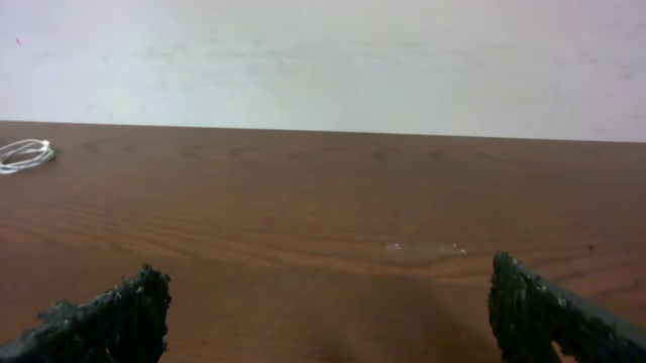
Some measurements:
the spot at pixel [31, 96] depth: 69 cm.
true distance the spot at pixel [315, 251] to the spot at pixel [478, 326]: 17 cm.
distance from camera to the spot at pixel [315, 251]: 35 cm.
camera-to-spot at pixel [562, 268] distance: 32 cm.
